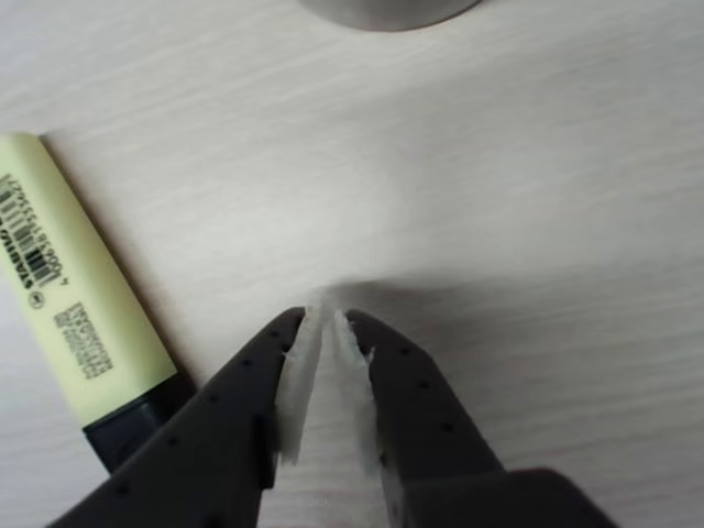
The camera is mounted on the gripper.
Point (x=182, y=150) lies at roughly 16 cm from the camera.
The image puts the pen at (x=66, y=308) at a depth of 15 cm.
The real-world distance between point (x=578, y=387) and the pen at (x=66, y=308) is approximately 20 cm.
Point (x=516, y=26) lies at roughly 13 cm from the camera.
